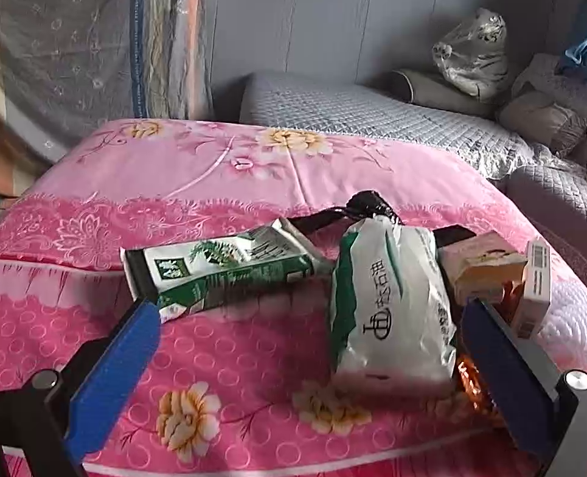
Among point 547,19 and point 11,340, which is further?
point 547,19

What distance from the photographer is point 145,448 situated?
185 millimetres

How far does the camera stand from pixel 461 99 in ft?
5.719

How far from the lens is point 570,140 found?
1.342m

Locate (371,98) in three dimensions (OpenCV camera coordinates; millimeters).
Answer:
(377, -676, 1697)

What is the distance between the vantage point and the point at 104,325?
258mm

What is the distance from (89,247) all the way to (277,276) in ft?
0.630

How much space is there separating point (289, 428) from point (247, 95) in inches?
57.16

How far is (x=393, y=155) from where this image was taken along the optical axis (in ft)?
2.041

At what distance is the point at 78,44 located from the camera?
3.763 feet

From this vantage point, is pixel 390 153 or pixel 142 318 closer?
pixel 142 318

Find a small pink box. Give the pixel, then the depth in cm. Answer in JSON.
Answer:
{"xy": [484, 264], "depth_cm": 25.9}

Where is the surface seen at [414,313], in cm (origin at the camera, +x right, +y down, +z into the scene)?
(7.7, 5.0, 23.0)

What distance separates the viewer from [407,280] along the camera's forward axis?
0.824 ft

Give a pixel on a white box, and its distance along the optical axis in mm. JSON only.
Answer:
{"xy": [535, 285], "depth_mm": 252}

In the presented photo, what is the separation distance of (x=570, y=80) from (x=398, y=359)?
2025 mm

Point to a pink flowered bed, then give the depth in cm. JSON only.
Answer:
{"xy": [216, 188], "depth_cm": 46.0}

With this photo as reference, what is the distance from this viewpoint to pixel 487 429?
21.0 centimetres

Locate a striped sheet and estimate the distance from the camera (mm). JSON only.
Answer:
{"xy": [58, 0], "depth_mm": 1025}

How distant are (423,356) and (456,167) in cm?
48.5

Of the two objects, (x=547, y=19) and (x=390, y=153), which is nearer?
(x=390, y=153)
